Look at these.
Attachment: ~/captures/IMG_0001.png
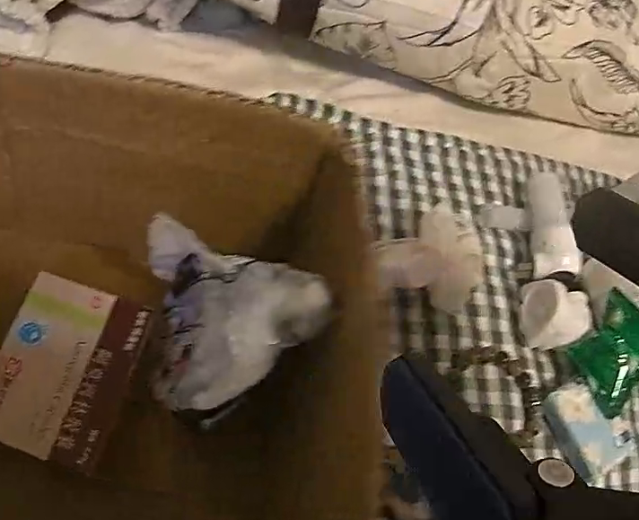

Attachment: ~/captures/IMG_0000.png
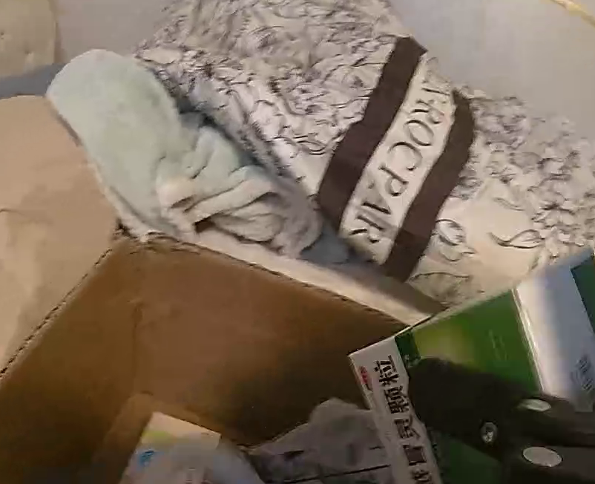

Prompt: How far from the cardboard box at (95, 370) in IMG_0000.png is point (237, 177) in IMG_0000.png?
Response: Around 13.3 inches.

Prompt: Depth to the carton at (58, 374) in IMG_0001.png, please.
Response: 10.3 inches from the camera.

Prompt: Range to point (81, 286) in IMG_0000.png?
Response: Point (81, 286) in IMG_0000.png sits about 8.5 inches away.

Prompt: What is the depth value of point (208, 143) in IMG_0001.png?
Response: Its depth is about 10.6 inches.

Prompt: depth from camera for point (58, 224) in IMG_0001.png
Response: It's about 12.8 inches away.

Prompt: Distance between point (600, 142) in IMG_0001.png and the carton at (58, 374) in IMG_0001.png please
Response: Roughly 23.5 inches in a straight line.

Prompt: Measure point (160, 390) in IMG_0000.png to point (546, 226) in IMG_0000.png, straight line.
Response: Just about 18.3 inches.

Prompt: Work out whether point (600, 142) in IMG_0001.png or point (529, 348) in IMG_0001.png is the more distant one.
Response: Point (600, 142) in IMG_0001.png, it's more distant.

